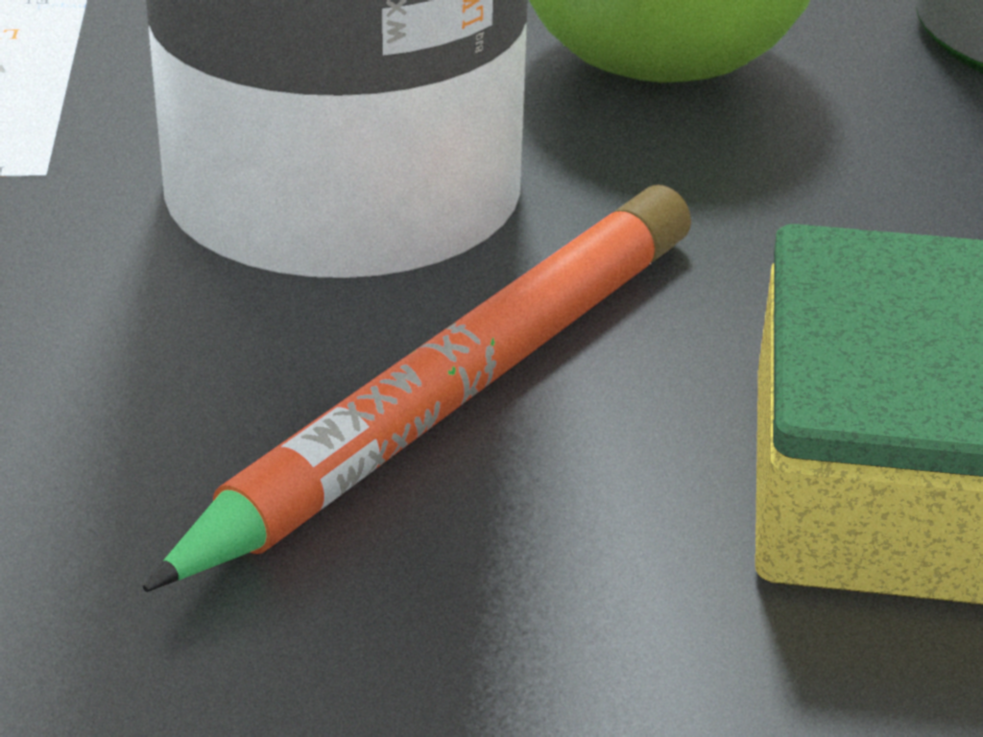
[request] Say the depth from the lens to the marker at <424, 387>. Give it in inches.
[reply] roughly 12.4 inches
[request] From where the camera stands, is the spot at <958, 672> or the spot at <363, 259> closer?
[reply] the spot at <958, 672>
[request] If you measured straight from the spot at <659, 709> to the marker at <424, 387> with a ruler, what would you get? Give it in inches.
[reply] roughly 2.9 inches
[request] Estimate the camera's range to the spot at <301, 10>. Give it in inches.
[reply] roughly 13.0 inches
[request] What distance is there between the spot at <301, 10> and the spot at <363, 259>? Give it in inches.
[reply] roughly 2.1 inches
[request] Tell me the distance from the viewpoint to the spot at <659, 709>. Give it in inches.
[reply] roughly 10.7 inches
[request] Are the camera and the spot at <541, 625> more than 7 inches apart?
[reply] yep
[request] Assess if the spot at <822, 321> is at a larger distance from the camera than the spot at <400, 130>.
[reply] nope
